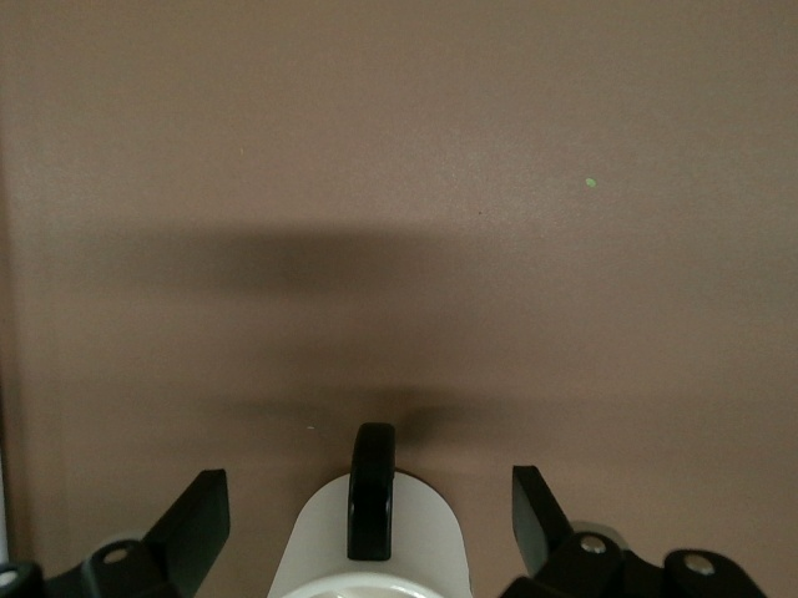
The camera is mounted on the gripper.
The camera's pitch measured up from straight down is 9 degrees.
